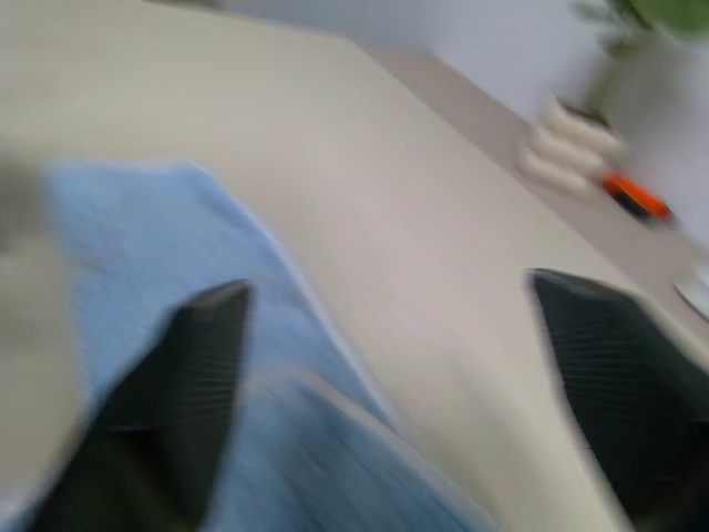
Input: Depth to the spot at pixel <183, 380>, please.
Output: 65mm
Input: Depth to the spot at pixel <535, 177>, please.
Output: 499mm
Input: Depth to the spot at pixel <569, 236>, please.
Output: 408mm
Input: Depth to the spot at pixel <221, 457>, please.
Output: 78mm
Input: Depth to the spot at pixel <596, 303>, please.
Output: 79mm
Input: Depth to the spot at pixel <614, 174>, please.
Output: 549mm
